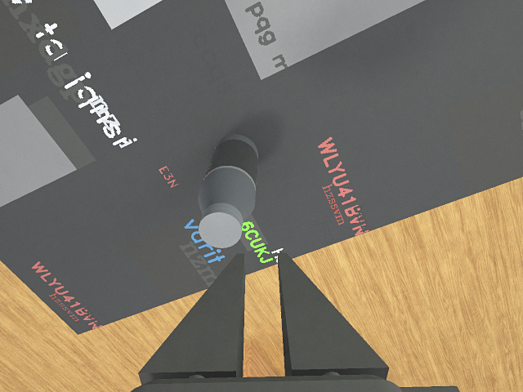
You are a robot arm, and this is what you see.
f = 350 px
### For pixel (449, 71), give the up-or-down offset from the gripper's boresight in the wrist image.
up by 1.9 inches

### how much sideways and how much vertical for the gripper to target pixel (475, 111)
right by 8.2 inches; up by 0.5 inches

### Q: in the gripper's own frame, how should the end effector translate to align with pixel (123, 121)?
left by 5.3 inches; up by 0.0 inches

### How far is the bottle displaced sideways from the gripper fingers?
left by 0.9 inches

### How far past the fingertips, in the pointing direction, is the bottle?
approximately 4.0 inches

